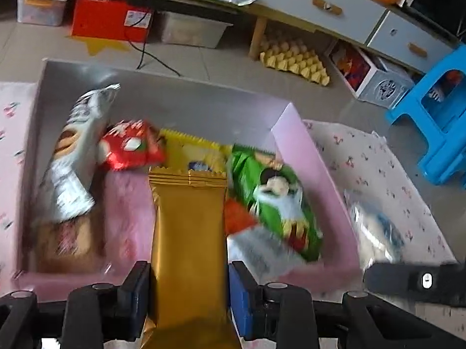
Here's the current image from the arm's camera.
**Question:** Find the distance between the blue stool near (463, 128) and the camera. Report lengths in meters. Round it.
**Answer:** 0.99 meters

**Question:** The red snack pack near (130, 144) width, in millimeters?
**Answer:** 44 millimeters

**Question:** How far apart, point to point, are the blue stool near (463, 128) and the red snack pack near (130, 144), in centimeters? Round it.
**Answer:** 123 centimeters

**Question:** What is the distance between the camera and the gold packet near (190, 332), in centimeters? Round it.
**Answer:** 13 centimeters

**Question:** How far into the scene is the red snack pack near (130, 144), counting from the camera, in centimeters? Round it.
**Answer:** 26 centimeters

